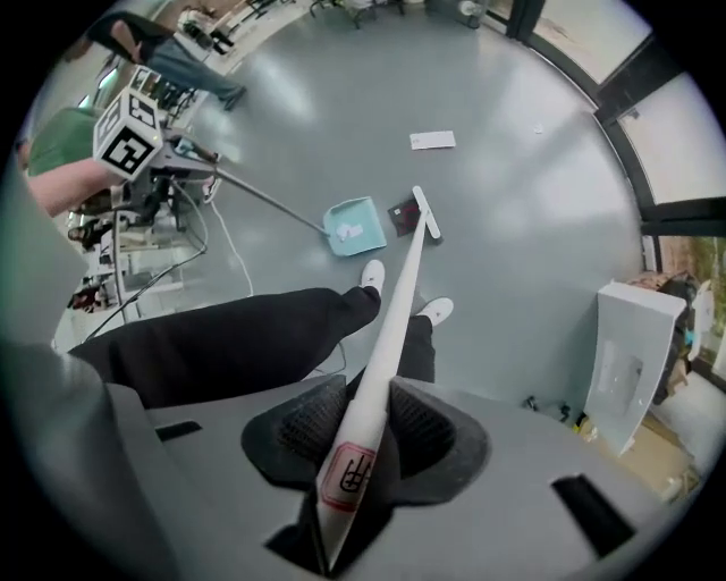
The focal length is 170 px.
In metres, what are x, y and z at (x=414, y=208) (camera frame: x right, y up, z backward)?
(0.224, 0.391, -0.736)

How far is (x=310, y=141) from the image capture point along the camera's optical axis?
78.4 cm

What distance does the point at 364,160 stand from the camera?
742 millimetres

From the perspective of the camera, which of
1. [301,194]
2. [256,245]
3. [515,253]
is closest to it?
[515,253]

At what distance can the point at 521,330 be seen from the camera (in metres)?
0.701

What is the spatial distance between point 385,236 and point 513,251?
62.5cm

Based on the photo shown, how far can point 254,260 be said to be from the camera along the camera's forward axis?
1052 millimetres

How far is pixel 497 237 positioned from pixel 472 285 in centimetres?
25.6

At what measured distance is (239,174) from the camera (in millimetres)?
957

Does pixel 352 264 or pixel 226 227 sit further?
pixel 226 227

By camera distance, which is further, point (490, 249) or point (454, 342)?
point (454, 342)

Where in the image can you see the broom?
(391, 305)

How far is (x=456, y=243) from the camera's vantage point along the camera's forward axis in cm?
72.0

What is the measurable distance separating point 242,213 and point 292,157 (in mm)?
545

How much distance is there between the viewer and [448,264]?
74.9 centimetres

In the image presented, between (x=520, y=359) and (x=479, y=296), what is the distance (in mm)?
470

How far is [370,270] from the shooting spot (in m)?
0.805

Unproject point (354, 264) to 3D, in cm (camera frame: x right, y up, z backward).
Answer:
(-6.2, 13.8, -86.8)
